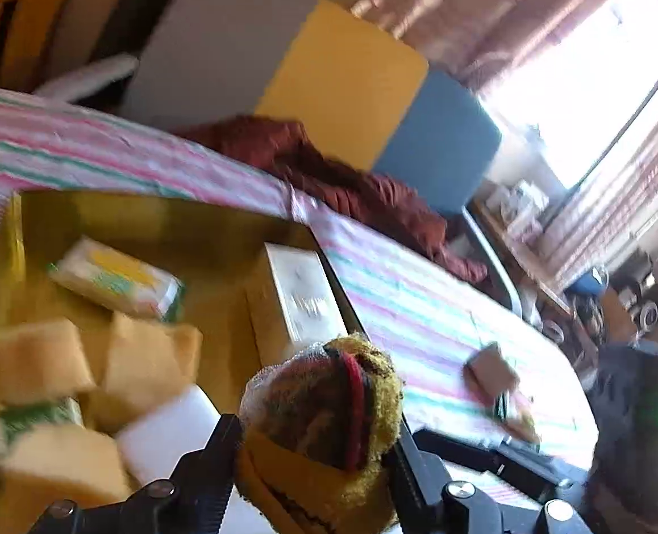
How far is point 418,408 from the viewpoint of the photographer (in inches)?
12.77

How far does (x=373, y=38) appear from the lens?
0.848m

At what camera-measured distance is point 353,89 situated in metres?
0.906

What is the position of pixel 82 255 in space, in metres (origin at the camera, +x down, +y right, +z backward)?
(-0.017, -0.185, -0.218)

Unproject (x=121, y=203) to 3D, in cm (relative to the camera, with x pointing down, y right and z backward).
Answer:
(-5.9, -16.7, -24.9)

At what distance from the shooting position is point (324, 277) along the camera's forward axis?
0.293 m

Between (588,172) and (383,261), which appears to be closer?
(383,261)

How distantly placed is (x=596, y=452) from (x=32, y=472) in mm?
255

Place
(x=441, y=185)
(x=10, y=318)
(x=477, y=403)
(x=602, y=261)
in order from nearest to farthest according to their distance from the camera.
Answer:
(x=10, y=318) → (x=477, y=403) → (x=441, y=185) → (x=602, y=261)

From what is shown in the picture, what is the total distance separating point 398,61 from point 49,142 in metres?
0.905

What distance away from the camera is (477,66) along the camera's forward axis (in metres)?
0.984

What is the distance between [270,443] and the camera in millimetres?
92

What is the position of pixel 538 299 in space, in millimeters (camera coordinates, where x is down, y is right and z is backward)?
(100, 870, -1268)

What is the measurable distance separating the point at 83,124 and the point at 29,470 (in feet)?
1.555

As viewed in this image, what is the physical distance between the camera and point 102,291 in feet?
0.690

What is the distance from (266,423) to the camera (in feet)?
0.310

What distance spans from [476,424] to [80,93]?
2.937 ft

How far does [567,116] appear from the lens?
50.38 inches

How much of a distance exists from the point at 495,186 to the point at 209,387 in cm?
158.2

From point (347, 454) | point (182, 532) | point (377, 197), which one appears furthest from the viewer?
point (377, 197)

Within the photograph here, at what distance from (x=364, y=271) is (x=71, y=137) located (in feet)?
1.412

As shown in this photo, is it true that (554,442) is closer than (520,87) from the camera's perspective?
Yes

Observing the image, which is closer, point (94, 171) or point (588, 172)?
point (94, 171)
